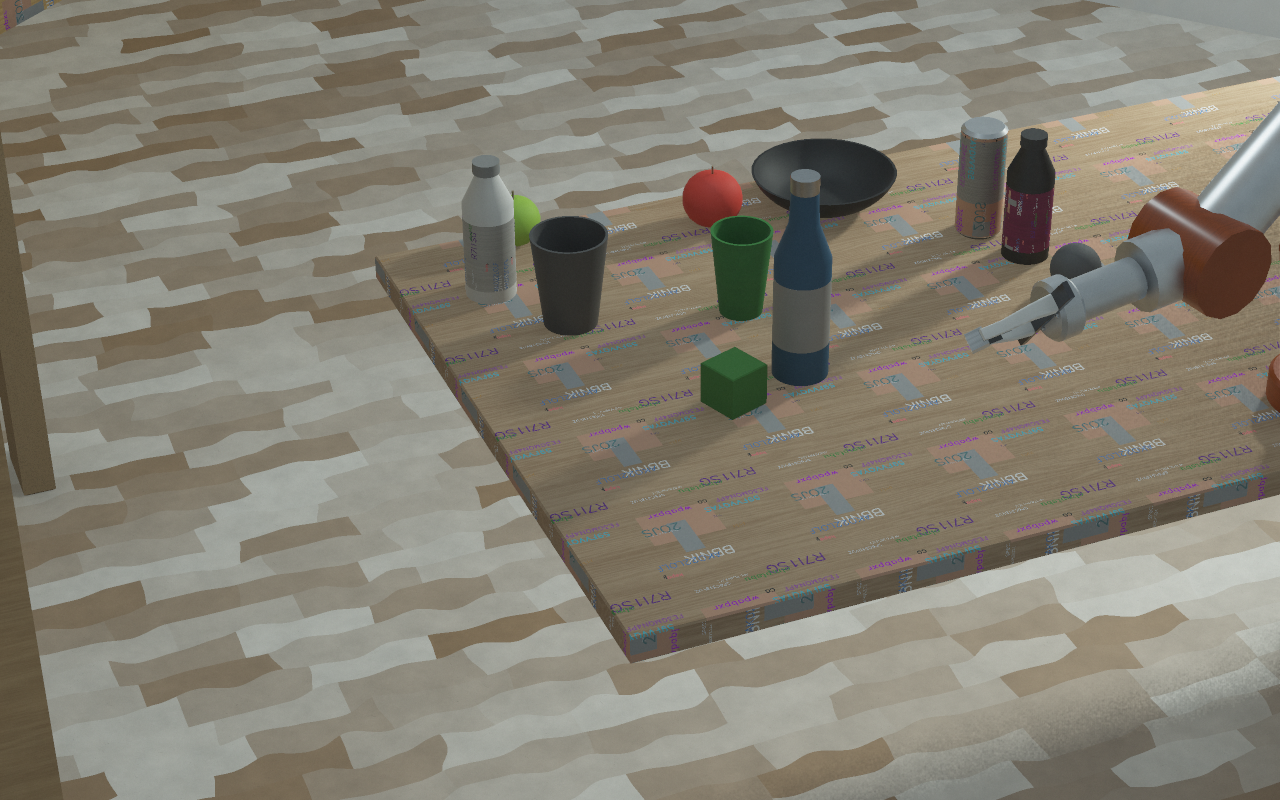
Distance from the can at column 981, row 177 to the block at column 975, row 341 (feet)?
2.0 ft
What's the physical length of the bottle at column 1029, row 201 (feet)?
0.5 ft
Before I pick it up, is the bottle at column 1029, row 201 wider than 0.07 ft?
Yes
